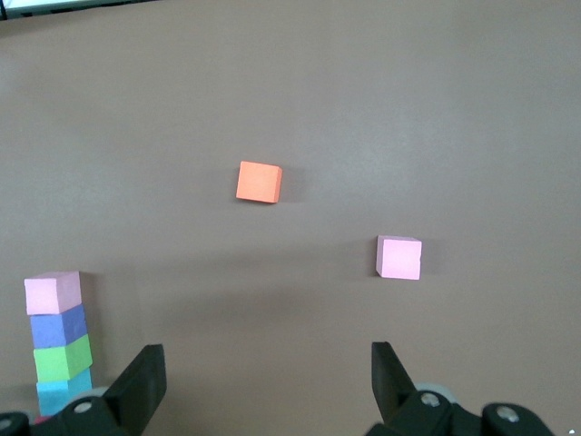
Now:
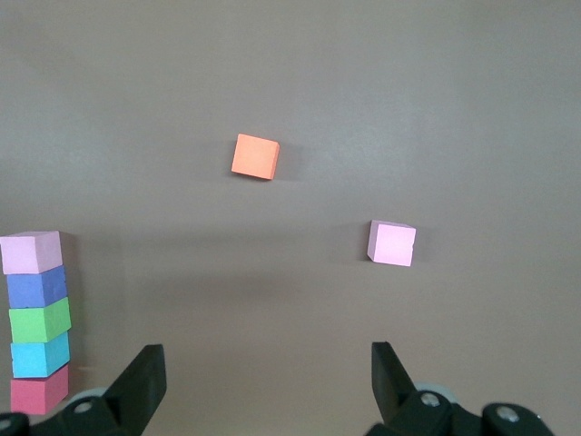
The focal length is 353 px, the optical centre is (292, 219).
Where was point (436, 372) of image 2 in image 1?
[457, 387]
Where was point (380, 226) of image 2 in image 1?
[386, 241]
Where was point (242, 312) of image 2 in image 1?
[256, 335]
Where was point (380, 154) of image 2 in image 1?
[381, 170]
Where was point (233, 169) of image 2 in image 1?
[238, 195]
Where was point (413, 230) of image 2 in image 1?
[419, 243]
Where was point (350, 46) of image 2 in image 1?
[343, 69]
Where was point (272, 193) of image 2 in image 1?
[278, 215]
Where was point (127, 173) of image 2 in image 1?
[139, 205]
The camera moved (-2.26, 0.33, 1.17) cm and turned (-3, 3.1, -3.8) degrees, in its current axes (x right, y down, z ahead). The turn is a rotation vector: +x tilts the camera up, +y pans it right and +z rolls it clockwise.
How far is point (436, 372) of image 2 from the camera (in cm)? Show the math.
In image 1: (457, 387)
Lens distortion: small
Corrected for the turn = (457, 387) rotated by (3, -3.1, 3.8) degrees = (421, 371)
Disparity in x = 421 - 436 = -15 px
Pixels from centre = 421 - 292 = 129 px
Depth = (focal length * move right - pixels from centre * move ahead) / disparity = (353 * (-2.26) - 129 * 1.17) / (-15) = (-797.78 - 150.93) / (-15) = -948.71 / (-15) = 63.2 cm
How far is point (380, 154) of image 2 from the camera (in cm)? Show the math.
In image 1: (381, 170)
Lens distortion: small
Corrected for the turn = (381, 170) rotated by (3, -3.1, 3.8) degrees = (365, 157)
Disparity in x = 365 - 380 = -15 px
Pixels from centre = 365 - 292 = 73 px
Depth = (focal length * move right - pixels from centre * move ahead) / disparity = (353 * (-2.26) - 73 * 1.17) / (-15) = (-797.78 - 85.41) / (-15) = -883.19 / (-15) = 58.9 cm
